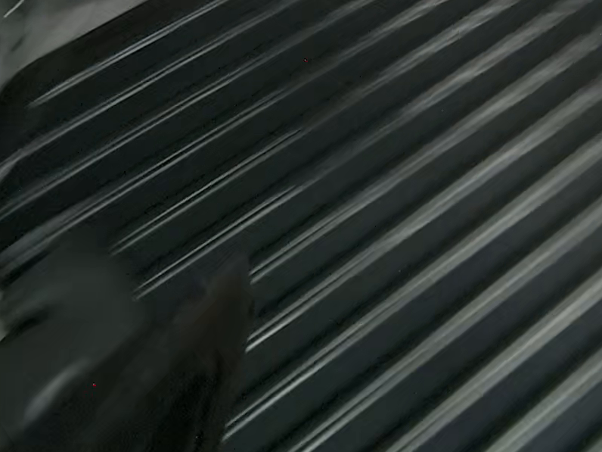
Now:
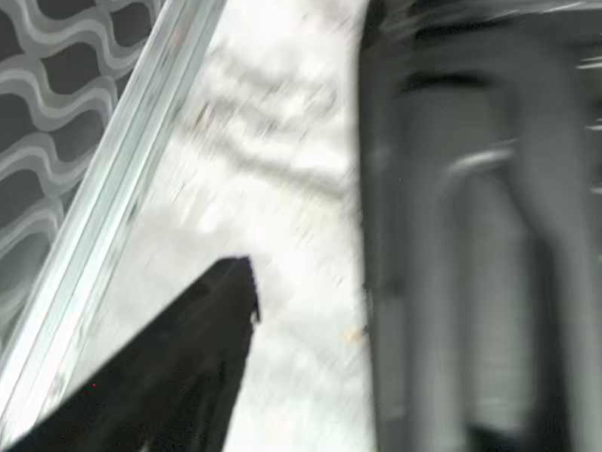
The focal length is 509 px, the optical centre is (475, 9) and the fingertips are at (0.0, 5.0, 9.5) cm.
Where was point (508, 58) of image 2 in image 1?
[52, 284]
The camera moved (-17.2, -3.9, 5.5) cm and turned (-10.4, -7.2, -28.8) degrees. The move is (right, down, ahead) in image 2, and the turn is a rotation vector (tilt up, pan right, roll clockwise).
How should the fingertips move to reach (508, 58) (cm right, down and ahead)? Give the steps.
In image 1: (52, 284)
Lens distortion: small
With the camera's turn undone = (52, 284) rotated by (10.4, 7.2, 28.8) degrees = (116, -28)
Disparity in x = 116 - 508 = -392 px
Pixels from centre = 116 - 475 = -359 px
Depth = (focal length * move right - pixels from centre * move ahead) / disparity = (509 * (-17.2) - (-359) * 5.5) / (-392) = (-8754.8 - (-1974.5)) / (-392) = -6780.3 / (-392) = 17.3 cm
Right of the camera = (x - centre x) * depth / focal length = (508 - 475) * 17.3 / 509 = 1.1 cm
Down from the camera = (y - centre y) * depth / focal length = (58 - 9) * 17.3 / 509 = 1.7 cm
From the fingertips = (right, down, depth) - fingertips = (1.1, 1.7, 17.3) - (0.0, 5.0, 9.5) = (1.1, -3.3, 7.8) cm
Between the fingers? no
